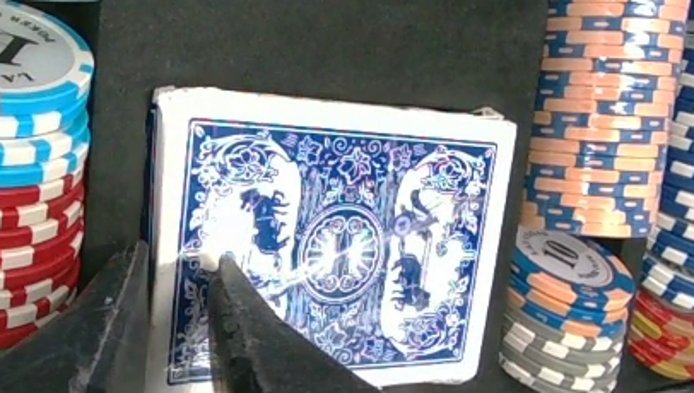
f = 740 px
> does pixel (21, 383) sit closer to the lens than pixel (402, 373) does
(yes/no)
Yes.
> Work out which of pixel (411, 270) and pixel (513, 330) is closer to the camera.
pixel (411, 270)
> quick q: pixel (301, 228) under 0.072 m from the cam? (yes/no)
No.
> How far off is pixel (464, 224) from whoever took this picture in m? Leave out the unit.
0.184
